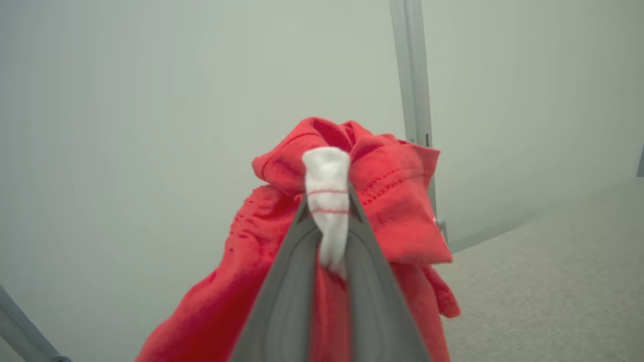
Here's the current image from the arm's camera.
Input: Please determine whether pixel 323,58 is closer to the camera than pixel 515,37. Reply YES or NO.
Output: YES.
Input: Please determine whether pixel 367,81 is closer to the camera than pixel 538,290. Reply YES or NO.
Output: NO.
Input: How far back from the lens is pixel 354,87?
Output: 547 millimeters.
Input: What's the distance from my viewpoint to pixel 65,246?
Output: 495 millimeters.
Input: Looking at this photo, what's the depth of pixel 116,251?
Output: 526 millimeters.
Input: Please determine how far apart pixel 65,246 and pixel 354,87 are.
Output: 716 millimeters.
